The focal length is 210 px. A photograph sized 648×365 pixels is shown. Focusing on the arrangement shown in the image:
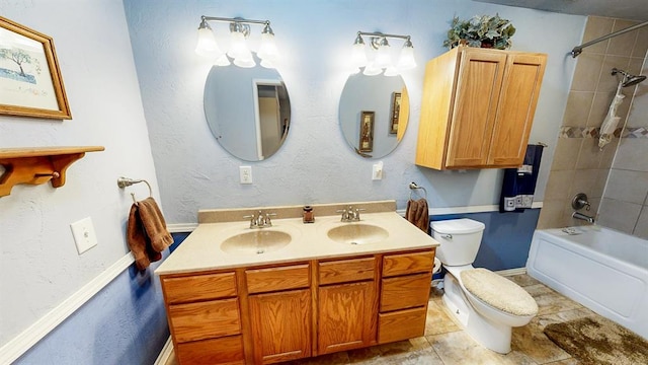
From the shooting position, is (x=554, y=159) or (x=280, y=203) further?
(x=554, y=159)

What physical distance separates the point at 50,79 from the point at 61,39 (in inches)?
7.5

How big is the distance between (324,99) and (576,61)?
2093 millimetres

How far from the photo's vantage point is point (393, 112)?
156cm

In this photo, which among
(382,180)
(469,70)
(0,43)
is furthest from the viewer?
(382,180)

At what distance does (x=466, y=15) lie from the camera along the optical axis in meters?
1.49

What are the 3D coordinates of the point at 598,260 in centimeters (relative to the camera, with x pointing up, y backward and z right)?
(-60, -165, 212)

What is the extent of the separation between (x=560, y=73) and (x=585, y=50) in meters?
0.27

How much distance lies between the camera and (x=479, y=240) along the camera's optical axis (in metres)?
1.67

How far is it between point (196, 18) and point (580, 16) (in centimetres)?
277

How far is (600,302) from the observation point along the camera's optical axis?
167 centimetres

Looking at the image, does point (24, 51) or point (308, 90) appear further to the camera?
point (308, 90)

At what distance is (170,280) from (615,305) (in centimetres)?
299

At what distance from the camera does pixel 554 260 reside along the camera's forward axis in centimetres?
194

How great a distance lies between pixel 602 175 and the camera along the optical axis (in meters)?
2.04

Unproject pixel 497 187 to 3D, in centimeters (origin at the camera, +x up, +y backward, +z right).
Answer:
(-4, -185, 151)

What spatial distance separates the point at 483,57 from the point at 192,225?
2.16 meters

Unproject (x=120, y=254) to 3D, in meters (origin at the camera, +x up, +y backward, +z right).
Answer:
(-0.36, -1.07, -1.02)

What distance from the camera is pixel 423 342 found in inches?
58.1

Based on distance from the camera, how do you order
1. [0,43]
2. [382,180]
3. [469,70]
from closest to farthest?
[0,43]
[469,70]
[382,180]

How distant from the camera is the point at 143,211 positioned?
112 centimetres

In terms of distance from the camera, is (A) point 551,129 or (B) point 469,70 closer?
(B) point 469,70

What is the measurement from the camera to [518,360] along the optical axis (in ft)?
4.42
